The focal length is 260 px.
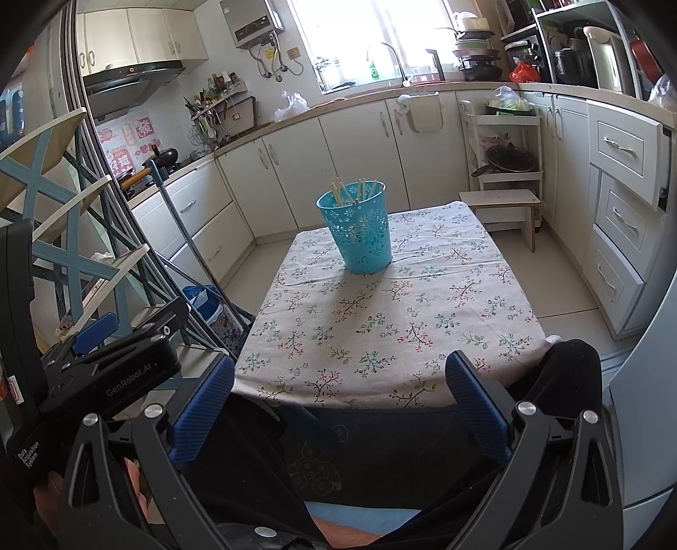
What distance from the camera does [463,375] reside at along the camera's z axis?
3.70 inches

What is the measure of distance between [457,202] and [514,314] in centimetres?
43.8

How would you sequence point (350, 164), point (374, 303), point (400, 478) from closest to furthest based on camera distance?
point (374, 303) < point (400, 478) < point (350, 164)

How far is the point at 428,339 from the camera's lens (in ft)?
1.184

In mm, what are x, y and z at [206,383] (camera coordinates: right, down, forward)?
(-52, 39, 86)

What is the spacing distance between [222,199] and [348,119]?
951 mm

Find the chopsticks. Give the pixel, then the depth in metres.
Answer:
(344, 191), 0.527 metres

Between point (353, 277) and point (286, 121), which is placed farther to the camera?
point (286, 121)

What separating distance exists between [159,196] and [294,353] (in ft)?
3.958

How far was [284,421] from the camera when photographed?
491 millimetres

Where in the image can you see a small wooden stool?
[501,201]

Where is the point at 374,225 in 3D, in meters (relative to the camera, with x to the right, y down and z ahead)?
(0.063, -0.106, 0.467)

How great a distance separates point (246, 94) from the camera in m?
1.552

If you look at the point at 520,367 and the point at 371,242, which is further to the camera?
the point at 371,242

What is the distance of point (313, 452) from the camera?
657 millimetres

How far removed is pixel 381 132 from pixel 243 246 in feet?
3.833

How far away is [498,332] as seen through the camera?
0.322m

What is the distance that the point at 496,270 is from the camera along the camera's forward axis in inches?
16.49

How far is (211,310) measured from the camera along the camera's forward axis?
0.898 m
